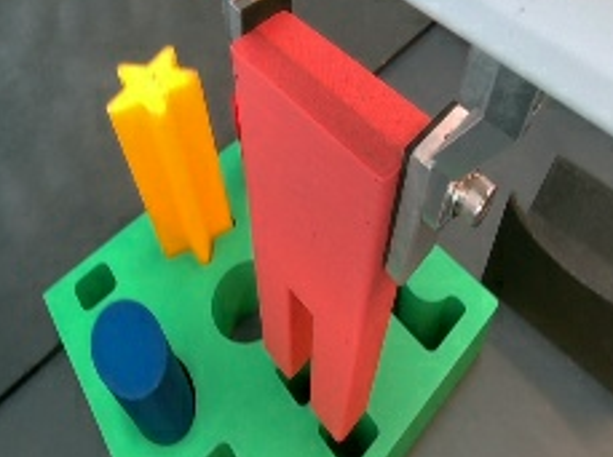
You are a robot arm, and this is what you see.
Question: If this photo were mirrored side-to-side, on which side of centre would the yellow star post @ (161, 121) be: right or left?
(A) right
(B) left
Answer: A

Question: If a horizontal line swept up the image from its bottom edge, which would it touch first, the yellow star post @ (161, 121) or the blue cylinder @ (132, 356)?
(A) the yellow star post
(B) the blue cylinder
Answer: B

